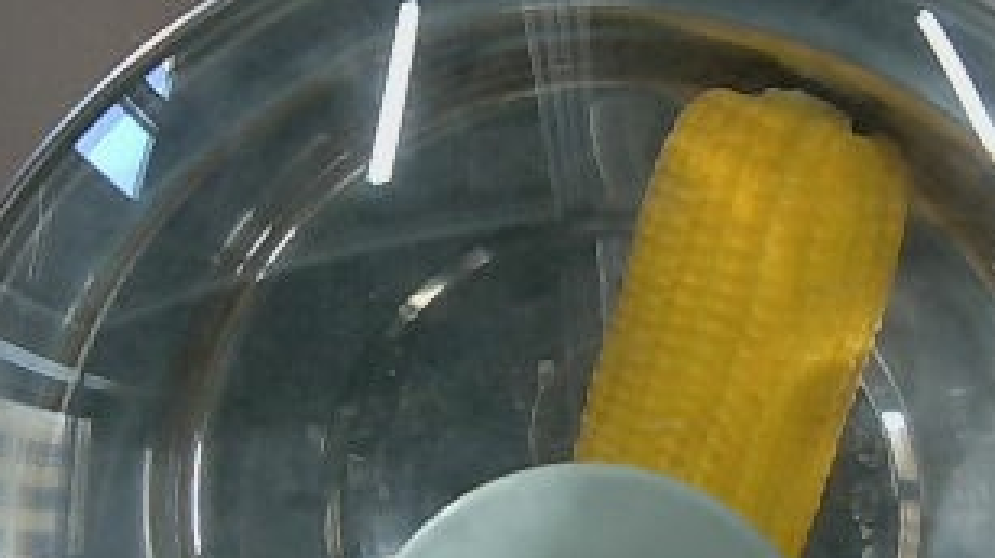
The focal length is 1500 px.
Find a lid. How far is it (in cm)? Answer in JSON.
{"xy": [296, 290], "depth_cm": 30.2}
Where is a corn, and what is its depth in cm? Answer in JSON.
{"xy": [769, 222], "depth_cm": 27.6}
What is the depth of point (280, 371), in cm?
30.9
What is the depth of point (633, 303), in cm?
29.0
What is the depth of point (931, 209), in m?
0.295
